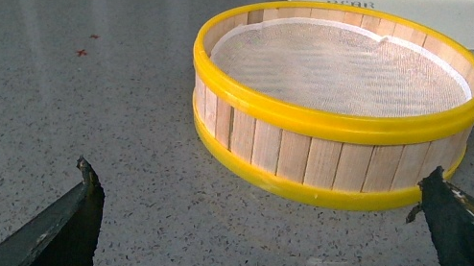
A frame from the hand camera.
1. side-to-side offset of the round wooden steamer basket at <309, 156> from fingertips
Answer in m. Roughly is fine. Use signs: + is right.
+0.04
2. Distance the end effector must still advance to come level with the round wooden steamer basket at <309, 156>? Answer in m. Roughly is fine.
0.10
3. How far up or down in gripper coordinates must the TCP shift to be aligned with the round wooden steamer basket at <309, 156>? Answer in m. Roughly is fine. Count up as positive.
-0.07
